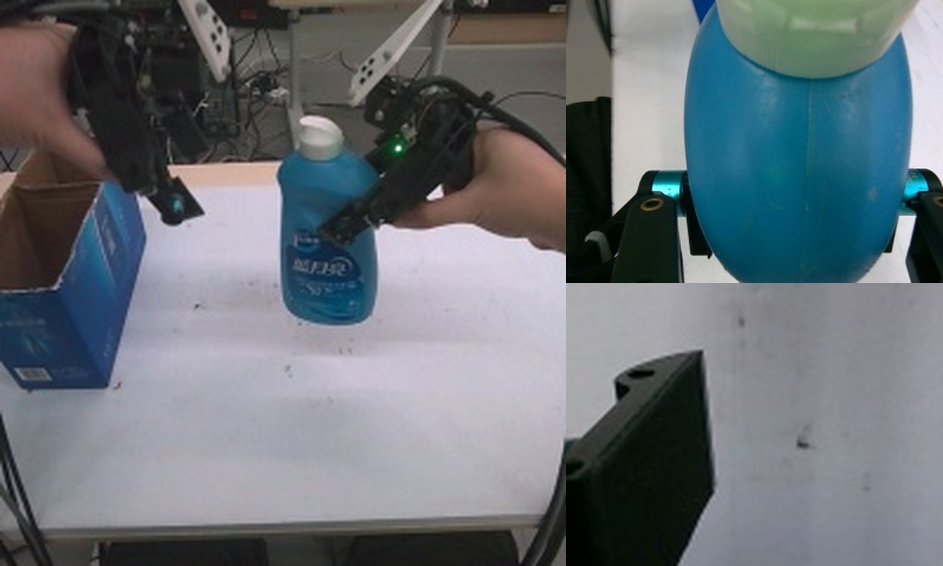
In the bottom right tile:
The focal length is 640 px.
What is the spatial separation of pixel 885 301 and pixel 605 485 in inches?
11.02

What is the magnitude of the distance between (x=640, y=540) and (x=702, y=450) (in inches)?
1.00

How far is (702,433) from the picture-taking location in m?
0.108

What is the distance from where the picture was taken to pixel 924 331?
32.7 centimetres

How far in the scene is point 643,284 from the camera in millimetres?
376

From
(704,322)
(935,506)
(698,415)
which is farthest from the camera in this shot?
(704,322)

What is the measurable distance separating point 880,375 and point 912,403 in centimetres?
2.3

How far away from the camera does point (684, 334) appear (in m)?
0.371

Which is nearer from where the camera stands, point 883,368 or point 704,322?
point 883,368

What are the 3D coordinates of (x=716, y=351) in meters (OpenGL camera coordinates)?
(-0.020, 0.041, -0.366)

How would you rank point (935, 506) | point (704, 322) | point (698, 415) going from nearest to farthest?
point (698, 415)
point (935, 506)
point (704, 322)

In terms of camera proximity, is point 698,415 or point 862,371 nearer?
point 698,415

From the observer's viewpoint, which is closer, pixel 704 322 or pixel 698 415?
pixel 698 415

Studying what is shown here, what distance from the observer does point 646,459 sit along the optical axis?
0.086 m

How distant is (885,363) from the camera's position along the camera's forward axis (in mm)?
336

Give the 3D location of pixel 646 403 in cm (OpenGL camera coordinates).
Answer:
(-1.4, 0.3, -8.9)

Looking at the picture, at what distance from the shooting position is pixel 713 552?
37.7cm

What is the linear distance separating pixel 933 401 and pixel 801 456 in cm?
7.9

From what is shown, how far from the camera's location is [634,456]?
0.273ft

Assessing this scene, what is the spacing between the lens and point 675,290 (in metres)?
0.370

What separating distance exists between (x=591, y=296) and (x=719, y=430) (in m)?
0.109

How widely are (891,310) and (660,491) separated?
0.265 metres

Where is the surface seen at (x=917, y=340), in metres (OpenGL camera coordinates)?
(0.087, 0.045, -0.329)
